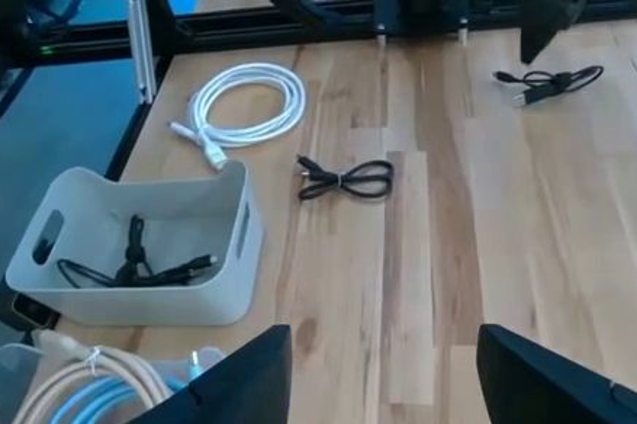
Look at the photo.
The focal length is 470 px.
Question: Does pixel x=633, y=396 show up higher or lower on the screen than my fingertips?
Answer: lower

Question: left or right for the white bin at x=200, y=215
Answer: left

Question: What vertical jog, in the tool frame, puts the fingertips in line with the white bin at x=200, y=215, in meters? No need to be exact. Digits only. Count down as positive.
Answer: 0.07

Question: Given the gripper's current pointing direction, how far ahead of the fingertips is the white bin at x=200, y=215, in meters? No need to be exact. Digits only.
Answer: 0.38

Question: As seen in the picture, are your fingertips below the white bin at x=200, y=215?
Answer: yes

